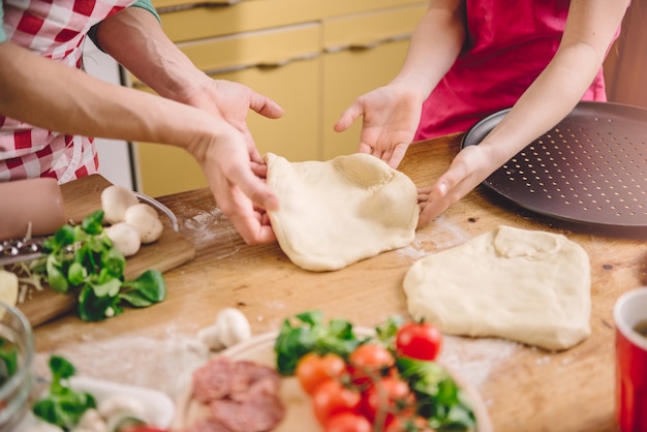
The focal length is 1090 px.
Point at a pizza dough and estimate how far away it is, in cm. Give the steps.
Pixel: (505, 288)
Edges: (404, 284), (588, 292)
Apparent size = √((588 - 404)² + (292 - 284)²) = 184 px
True size ≈ 19.4 cm
Depth = focal length × true size / apparent size = 1090 × 19.4 / 184 = 114.9 cm
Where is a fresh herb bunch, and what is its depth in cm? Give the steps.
Pixel: (95, 271)
Edges: (45, 240), (150, 305)
Apparent size = √((150 - 45)² + (305 - 240)²) = 123 px
True size ≈ 12.8 cm
Depth = focal length × true size / apparent size = 1090 × 12.8 / 123 = 113.4 cm
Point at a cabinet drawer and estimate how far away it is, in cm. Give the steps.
Pixel: (252, 49)
Edges: (130, 75), (320, 36)
Apparent size = √((320 - 130)² + (75 - 36)²) = 194 px
True size ≈ 39.1 cm
Depth = focal length × true size / apparent size = 1090 × 39.1 / 194 = 219.7 cm
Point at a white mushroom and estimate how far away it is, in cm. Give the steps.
Pixel: (226, 330)
Edges: (203, 342), (246, 319)
Apparent size = √((246 - 203)² + (342 - 319)²) = 49 px
True size ≈ 4.8 cm
Depth = focal length × true size / apparent size = 1090 × 4.8 / 49 = 106.8 cm
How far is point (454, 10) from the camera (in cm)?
157.0
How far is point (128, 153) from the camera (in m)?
2.181
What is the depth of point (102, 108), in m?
1.163
